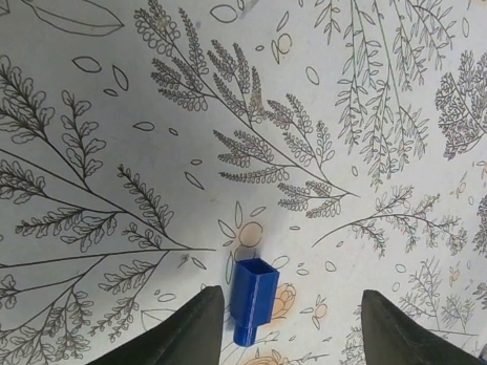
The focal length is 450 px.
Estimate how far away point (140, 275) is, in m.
0.147
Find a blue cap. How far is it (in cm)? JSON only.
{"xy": [254, 288], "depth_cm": 16.4}
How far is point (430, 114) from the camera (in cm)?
20.9
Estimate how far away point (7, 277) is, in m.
0.121
